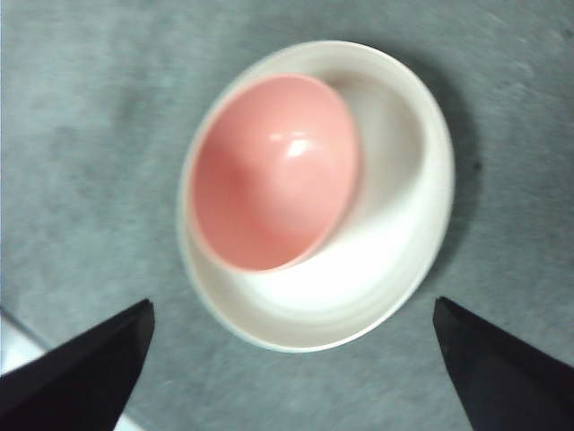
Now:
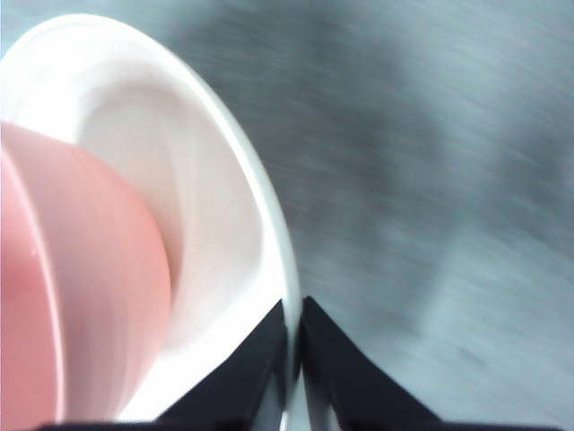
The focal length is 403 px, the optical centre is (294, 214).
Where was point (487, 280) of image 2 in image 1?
[488, 115]
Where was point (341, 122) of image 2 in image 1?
[396, 32]
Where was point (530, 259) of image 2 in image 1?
[515, 98]
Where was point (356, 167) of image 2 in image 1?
[405, 58]
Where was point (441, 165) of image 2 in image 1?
[461, 50]
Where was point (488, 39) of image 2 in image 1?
out of view
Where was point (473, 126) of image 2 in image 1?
[481, 24]
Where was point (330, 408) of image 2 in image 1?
on the gripper
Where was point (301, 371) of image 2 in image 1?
on the gripper
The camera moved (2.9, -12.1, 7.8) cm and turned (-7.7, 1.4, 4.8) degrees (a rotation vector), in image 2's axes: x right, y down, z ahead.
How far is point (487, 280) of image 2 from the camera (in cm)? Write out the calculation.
Same point in image 1: (488, 115)
Lens distortion: small
Without the rotation = (488, 115) rotated by (7.7, -1.4, -4.8) degrees = (473, 40)
Parallax in y = 40 - 280 = -240 px
Pixels from centre = 40 - 214 = -174 px
Depth = (focal length · move down - pixels from centre · move ahead) / parallax = (403 · (-12.1) - (-174) · 7.8) / (-240) = (-4876.3 - (-1357.2)) / (-240) = -3519.1 / (-240) = 14.7 cm
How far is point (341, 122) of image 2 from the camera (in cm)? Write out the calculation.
Same point in image 1: (396, 32)
Lens distortion: small
Without the rotation = (396, 32) rotated by (7.7, -1.4, -4.8) degrees = (374, -45)
Parallax in y = -45 - 122 = -167 px
Pixels from centre = -45 - 214 = -259 px
Depth = (focal length · move down - pixels from centre · move ahead) / parallax = (403 · (-12.1) - (-259) · 7.8) / (-167) = (-4876.3 - (-2020.2)) / (-167) = -2856.1 / (-167) = 17.1 cm
